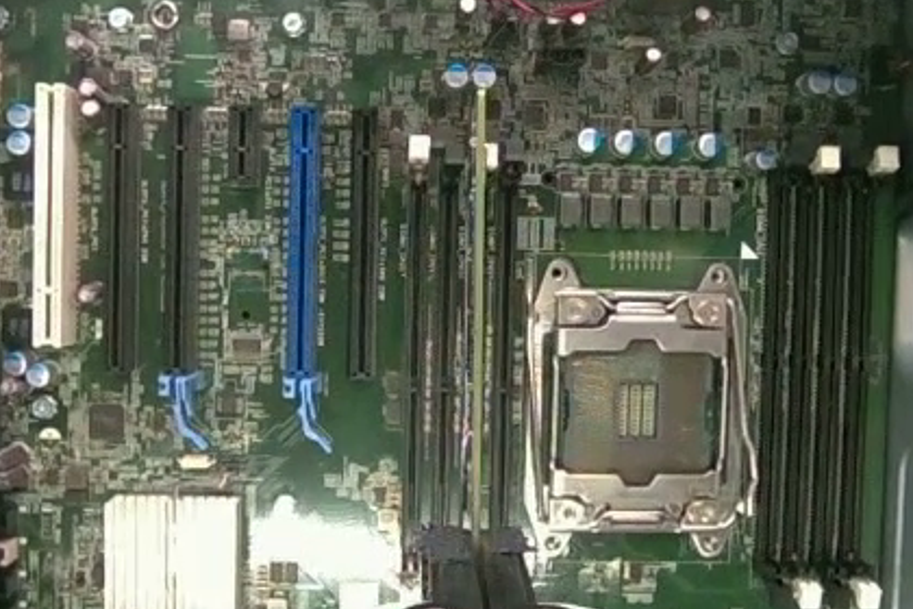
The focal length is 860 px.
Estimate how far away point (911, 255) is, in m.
0.297
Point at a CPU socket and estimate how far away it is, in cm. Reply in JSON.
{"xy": [640, 444], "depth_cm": 29.6}
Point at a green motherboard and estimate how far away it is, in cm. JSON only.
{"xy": [201, 483], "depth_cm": 29.4}
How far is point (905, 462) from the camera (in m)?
0.295
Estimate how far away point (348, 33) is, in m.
0.292
